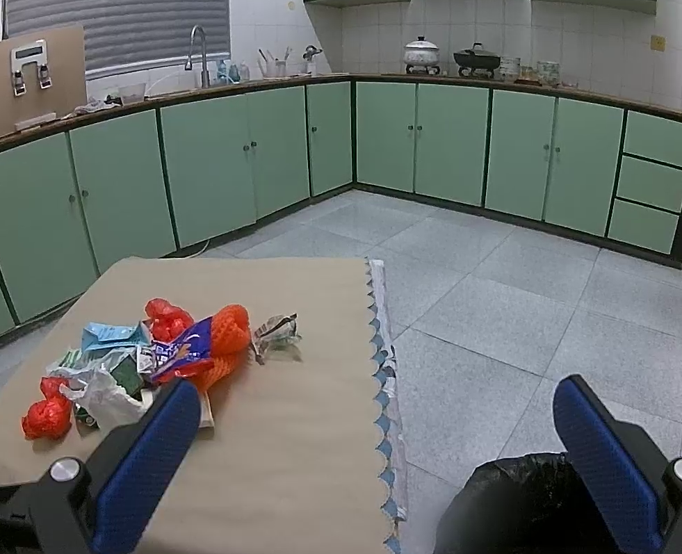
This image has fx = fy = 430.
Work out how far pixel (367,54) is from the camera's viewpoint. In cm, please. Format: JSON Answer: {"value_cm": 292.0}
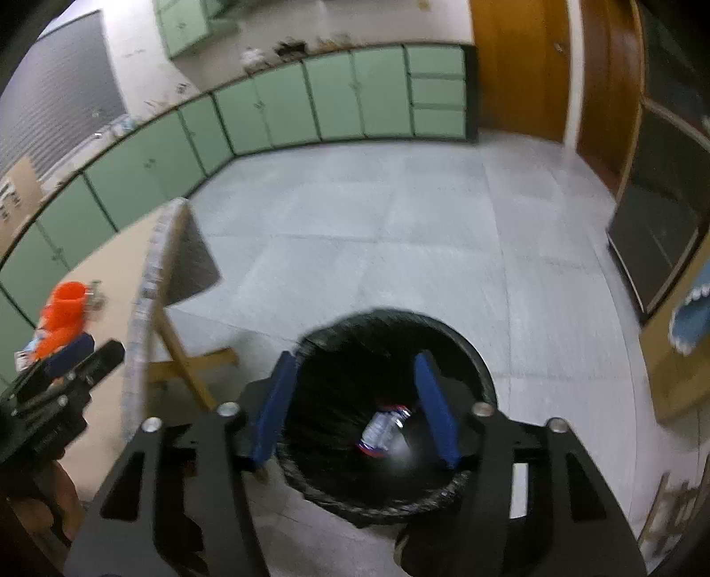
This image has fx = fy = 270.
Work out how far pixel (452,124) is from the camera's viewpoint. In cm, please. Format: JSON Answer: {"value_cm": 153.0}
